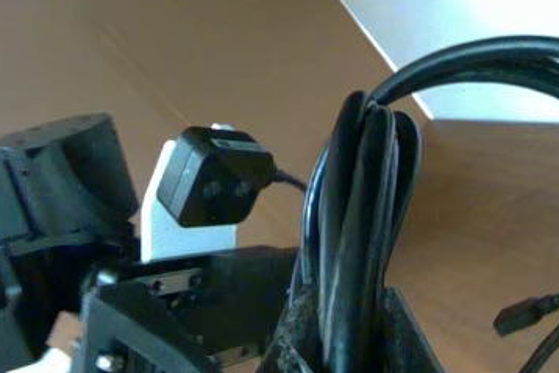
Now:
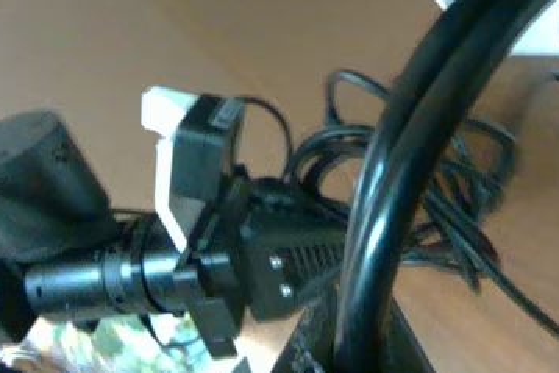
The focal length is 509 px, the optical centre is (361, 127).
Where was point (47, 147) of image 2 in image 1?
moved
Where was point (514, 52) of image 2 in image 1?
[463, 118]
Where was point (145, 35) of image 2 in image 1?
[88, 91]
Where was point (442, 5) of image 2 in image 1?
[397, 70]
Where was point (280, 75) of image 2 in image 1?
hidden
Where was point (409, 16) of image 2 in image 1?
[365, 80]
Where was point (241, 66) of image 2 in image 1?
hidden
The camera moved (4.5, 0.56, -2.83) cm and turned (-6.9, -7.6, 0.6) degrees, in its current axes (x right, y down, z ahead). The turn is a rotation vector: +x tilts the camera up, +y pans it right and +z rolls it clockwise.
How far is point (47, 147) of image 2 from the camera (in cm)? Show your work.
Same point in image 1: it moved, so can't triangulate
Estimated depth ≈ 26.5 cm
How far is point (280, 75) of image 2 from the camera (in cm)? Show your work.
Same point in image 1: hidden, so can't triangulate
Estimated depth ≈ 99.1 cm
